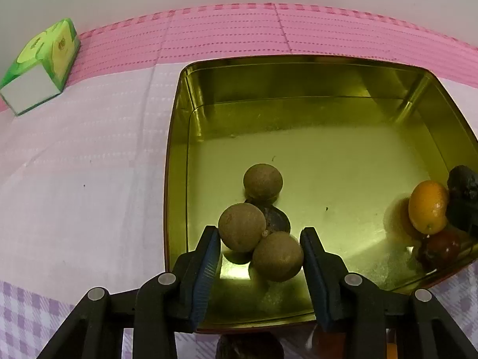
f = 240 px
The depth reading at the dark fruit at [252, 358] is 3.9 inches.
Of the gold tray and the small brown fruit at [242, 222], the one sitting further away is the gold tray.
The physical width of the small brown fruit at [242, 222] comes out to 0.8 inches.
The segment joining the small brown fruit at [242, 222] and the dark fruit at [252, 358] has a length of 2.9 inches.
